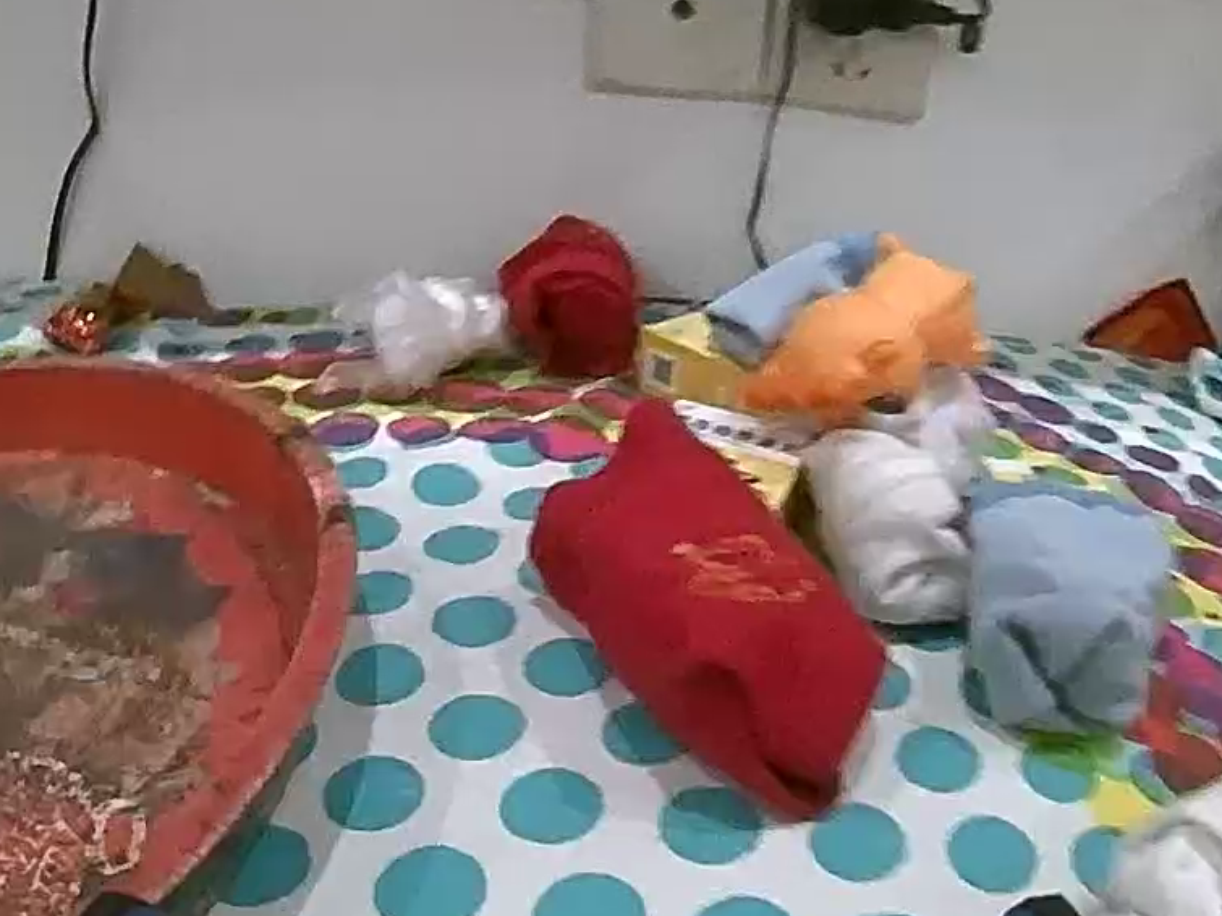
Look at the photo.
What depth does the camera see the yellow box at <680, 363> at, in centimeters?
The camera is 40.1 cm from the yellow box at <680, 363>.

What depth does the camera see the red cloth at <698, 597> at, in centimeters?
The camera is 22.1 cm from the red cloth at <698, 597>.

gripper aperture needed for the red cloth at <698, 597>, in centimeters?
5.4 cm wide.

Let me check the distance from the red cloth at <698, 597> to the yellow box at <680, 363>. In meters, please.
Best guess: 0.205 m.

